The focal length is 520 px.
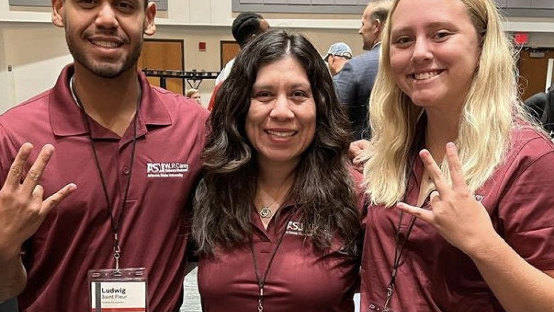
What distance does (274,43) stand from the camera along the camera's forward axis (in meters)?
1.57

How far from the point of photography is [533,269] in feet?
3.62

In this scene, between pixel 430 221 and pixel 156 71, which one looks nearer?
pixel 430 221

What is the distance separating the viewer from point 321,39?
1070 centimetres

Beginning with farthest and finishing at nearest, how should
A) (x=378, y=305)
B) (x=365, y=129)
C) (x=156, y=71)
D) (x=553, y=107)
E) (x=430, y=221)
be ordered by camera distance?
(x=156, y=71) > (x=553, y=107) > (x=365, y=129) > (x=378, y=305) > (x=430, y=221)

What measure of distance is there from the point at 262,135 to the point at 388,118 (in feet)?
1.21

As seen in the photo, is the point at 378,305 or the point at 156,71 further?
the point at 156,71

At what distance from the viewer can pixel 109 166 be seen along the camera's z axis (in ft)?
4.74

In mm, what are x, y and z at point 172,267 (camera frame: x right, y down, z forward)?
(-306, 326, 1519)

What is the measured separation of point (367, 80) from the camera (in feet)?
10.5

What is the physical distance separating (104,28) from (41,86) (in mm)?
10769

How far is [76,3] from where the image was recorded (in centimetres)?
141

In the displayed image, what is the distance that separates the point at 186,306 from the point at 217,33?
319 inches

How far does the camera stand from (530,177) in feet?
3.73

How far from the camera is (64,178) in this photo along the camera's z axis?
54.9 inches

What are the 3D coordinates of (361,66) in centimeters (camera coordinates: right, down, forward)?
(52, -55, 319)

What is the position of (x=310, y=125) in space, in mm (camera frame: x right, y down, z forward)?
(101, -92, 1563)

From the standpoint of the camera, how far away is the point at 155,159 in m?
1.50

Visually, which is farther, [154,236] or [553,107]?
[553,107]

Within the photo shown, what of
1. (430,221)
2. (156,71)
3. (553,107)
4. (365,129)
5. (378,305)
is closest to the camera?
(430,221)

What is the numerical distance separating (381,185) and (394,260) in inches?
8.3

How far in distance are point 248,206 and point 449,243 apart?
0.61m

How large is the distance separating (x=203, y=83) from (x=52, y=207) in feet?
33.5
